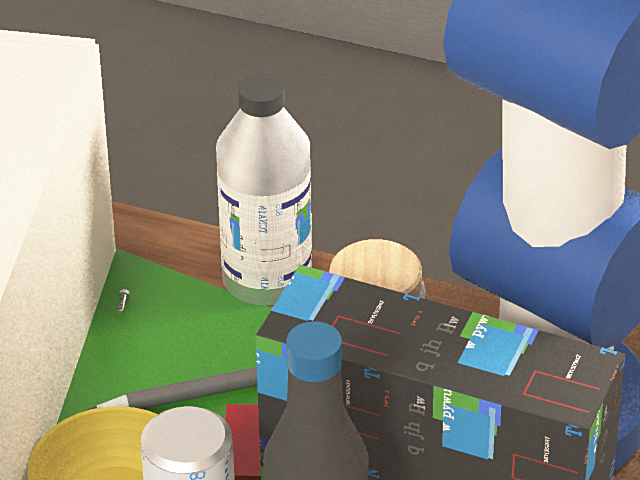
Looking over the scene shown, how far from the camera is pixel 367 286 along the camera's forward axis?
5.050 ft

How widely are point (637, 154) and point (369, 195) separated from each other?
35.8 cm

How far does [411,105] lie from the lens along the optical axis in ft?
11.240

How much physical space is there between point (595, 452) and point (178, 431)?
0.241 meters

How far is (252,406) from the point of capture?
5.457 ft

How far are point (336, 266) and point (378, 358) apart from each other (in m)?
0.143

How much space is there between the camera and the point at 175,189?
130.03 inches

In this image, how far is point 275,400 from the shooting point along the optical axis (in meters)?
1.540

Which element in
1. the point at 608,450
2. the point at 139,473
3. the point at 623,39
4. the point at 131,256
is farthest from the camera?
the point at 131,256

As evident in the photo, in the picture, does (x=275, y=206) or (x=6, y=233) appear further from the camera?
(x=275, y=206)

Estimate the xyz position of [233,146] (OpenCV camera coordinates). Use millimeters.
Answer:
(-57, -61, 1687)

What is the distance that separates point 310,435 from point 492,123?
199.9 centimetres

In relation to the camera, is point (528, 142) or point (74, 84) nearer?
point (528, 142)

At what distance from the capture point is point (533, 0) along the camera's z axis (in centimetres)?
141.8

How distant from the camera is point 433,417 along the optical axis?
1.495 meters

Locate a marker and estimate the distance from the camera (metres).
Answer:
(185, 390), 1.685 metres

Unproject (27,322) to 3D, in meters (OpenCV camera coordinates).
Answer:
(-0.179, 0.050, 1.572)

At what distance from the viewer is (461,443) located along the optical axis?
1.499 metres
